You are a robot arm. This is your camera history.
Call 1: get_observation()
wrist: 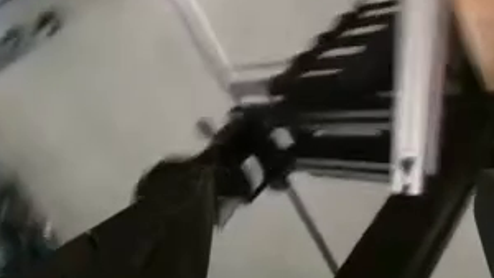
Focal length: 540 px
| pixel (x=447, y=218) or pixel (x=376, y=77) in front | pixel (x=447, y=218) |
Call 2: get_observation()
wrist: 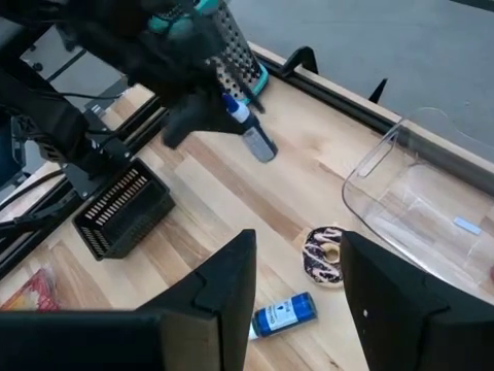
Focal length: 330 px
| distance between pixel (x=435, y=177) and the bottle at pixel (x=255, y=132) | 26.5 cm |
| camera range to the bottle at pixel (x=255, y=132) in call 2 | 44.0 cm |
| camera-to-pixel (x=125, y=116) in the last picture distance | 75.9 cm |
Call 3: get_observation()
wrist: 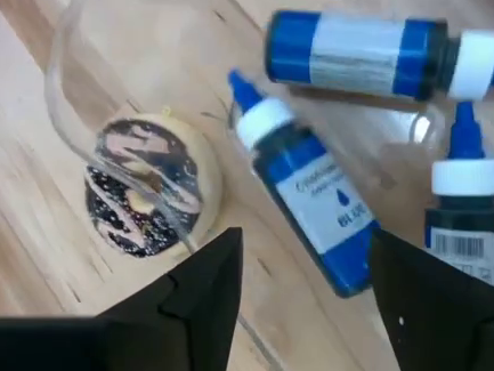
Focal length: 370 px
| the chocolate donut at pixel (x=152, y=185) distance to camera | 20.4 cm |
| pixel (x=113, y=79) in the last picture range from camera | 24.6 cm |
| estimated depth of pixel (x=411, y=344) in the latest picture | 7.8 cm |
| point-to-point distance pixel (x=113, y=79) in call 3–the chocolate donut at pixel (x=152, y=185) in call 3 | 8.8 cm |
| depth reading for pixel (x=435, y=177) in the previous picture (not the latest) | 46.3 cm |
